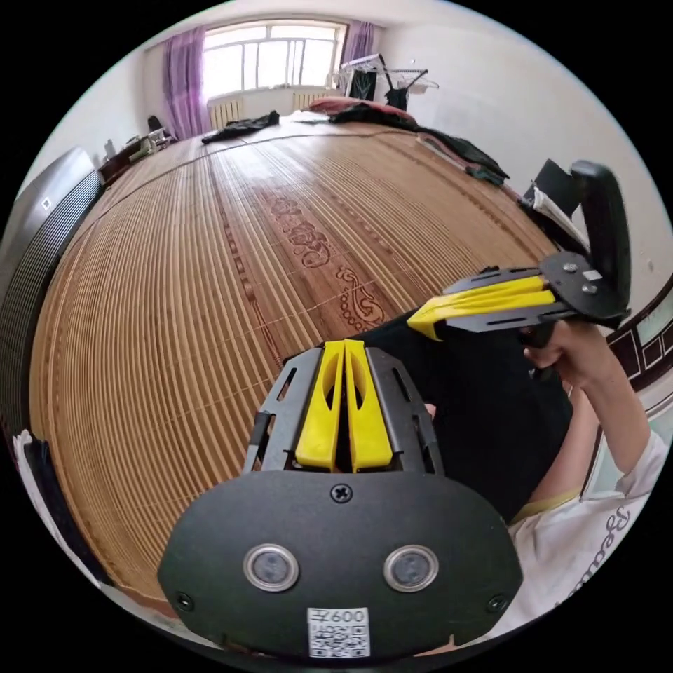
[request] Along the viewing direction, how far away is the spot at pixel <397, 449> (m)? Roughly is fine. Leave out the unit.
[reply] 0.06
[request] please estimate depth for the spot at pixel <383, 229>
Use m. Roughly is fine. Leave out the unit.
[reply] 0.31
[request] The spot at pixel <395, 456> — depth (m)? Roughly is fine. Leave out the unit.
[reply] 0.06
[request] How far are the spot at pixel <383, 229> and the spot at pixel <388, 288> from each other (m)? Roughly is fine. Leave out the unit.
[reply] 0.13
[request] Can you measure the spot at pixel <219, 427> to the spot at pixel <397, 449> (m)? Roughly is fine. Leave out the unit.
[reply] 0.19
